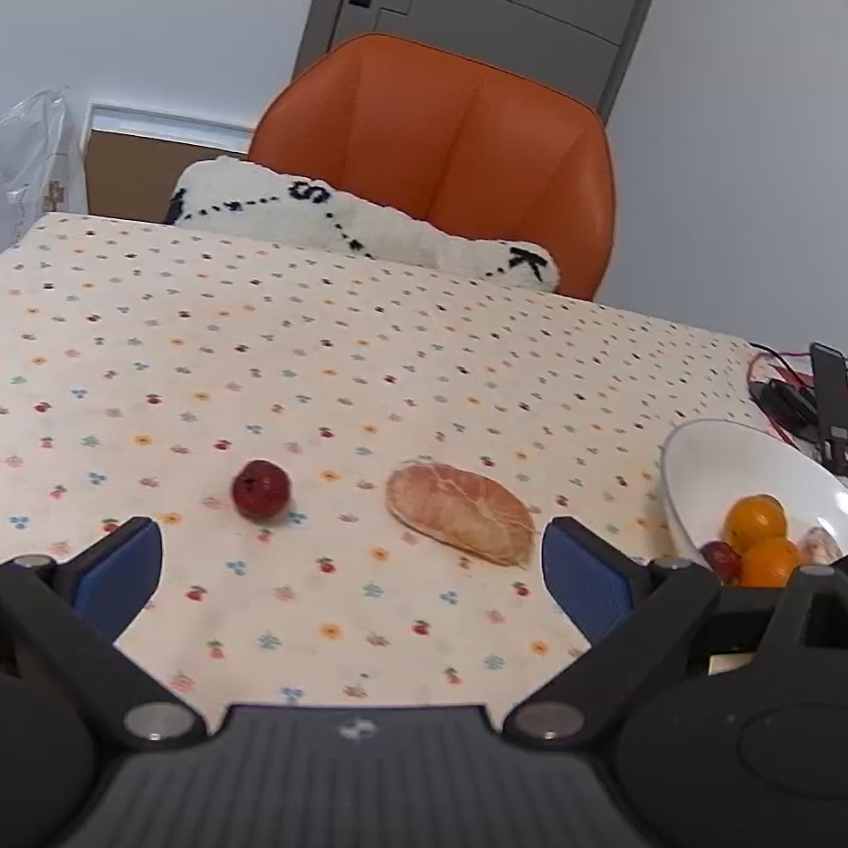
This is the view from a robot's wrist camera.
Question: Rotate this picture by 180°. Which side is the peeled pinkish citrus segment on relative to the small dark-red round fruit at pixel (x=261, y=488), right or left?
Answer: left

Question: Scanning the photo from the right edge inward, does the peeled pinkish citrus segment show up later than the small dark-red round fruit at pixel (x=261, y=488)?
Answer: no

